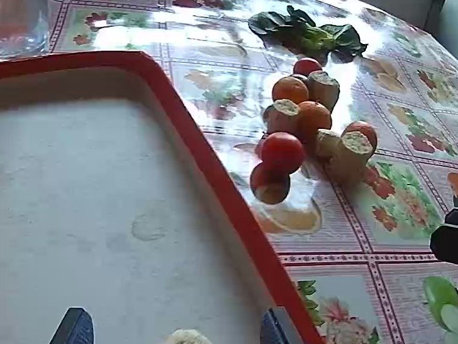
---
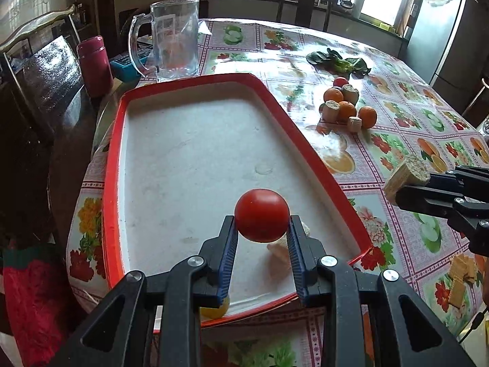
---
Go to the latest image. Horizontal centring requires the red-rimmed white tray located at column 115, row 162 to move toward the right.
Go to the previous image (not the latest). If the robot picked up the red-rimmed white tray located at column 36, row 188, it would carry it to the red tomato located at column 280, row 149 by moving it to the right in the frame.
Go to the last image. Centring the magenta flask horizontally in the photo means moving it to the right.
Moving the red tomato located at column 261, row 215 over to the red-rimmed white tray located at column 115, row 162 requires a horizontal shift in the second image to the left.
